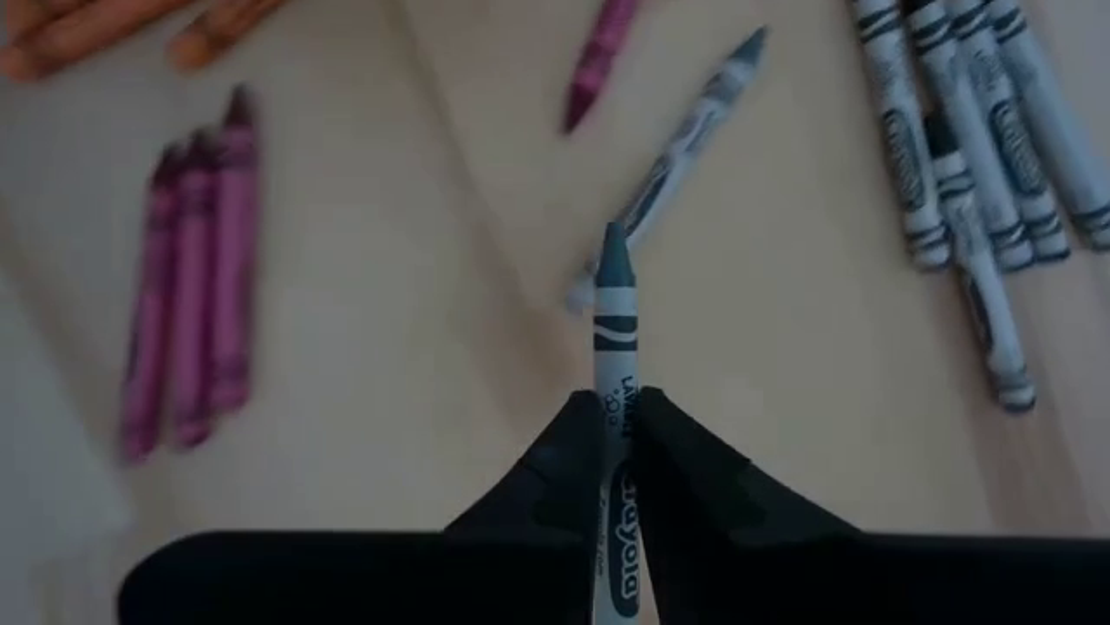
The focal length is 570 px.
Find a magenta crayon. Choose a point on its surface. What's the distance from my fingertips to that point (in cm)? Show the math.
Where the fingertips would meet: at (614, 411), depth ≈ 10.9 cm
Magenta crayon: at (236, 197), depth ≈ 15.8 cm
Ahead = object depth - fingertip depth = 15.8 - 10.9 = 4.9 cm
Right of the fingertips ≈ -10.1 cm
Down from the fingertips ≈ -5.1 cm
Straight-line distance = √(ahead² + right² + down²) = √(4.9² + (-10.1)² + (-5.1)²) = 12.3 cm
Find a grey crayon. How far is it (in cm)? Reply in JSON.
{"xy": [614, 283], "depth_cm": 10.3}
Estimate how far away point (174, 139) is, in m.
0.161
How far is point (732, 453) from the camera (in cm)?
7.7
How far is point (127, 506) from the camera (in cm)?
17.6
